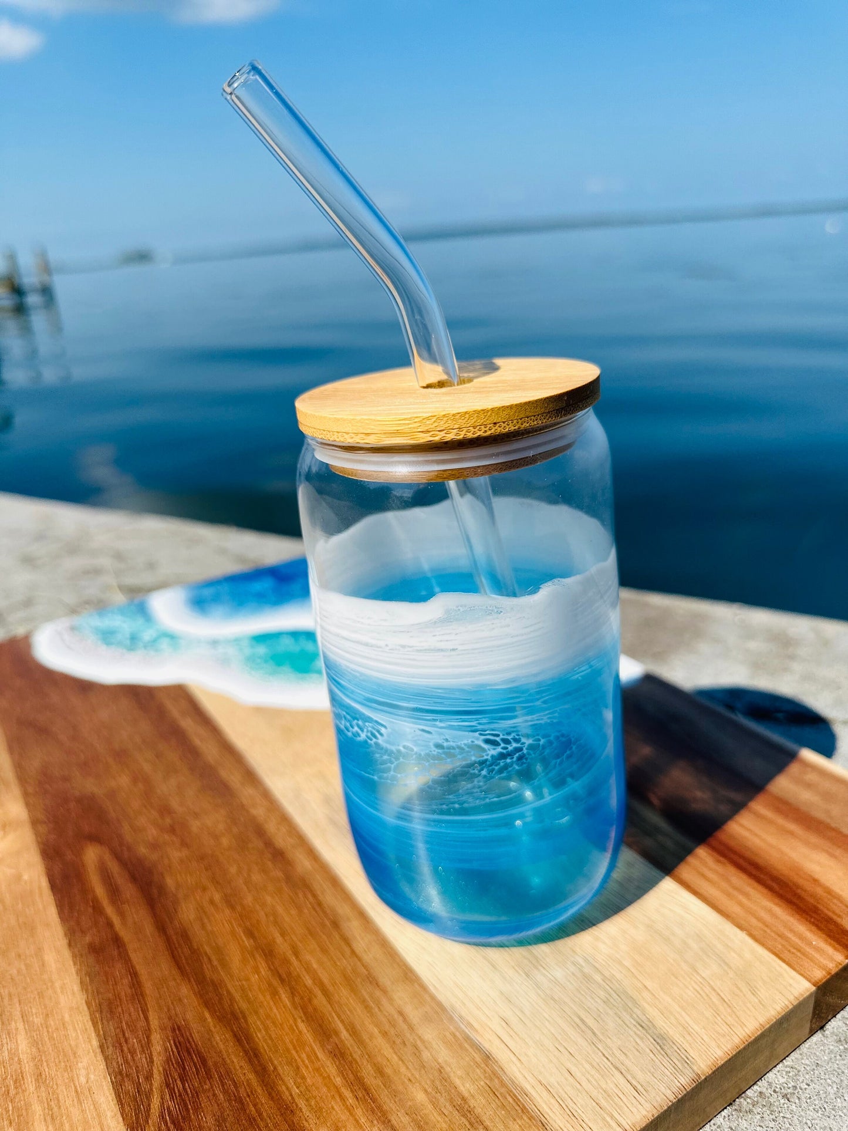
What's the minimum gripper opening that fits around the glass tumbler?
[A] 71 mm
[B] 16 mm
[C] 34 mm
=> [A]
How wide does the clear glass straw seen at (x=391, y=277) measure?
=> 9 mm
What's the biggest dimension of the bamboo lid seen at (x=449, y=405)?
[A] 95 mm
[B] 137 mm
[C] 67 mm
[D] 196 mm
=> [C]
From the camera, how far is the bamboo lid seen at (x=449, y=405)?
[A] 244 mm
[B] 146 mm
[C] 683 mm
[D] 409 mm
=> [A]
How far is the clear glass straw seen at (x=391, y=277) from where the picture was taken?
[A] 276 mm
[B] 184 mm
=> [A]
